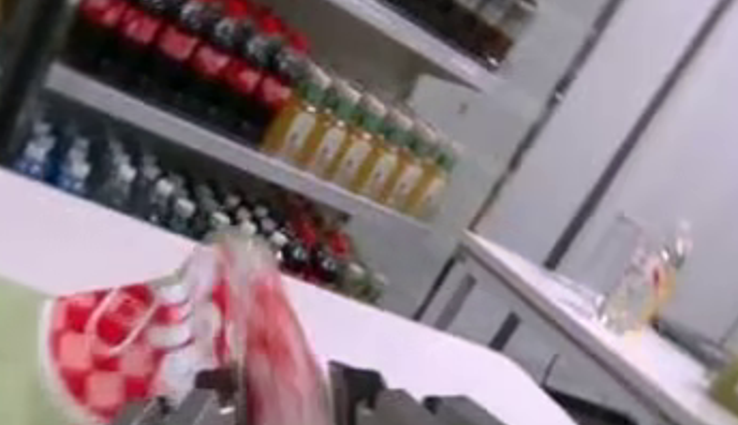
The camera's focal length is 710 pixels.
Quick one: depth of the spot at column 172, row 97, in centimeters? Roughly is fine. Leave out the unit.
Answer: 124
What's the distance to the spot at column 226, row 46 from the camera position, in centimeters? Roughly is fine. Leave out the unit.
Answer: 125
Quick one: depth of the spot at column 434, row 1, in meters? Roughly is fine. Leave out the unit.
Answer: 1.44
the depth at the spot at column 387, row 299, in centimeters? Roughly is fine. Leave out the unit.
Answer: 168
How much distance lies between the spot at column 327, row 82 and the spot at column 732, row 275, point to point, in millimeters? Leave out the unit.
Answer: 2349
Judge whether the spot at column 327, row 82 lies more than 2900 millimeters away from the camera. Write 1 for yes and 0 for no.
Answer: 0
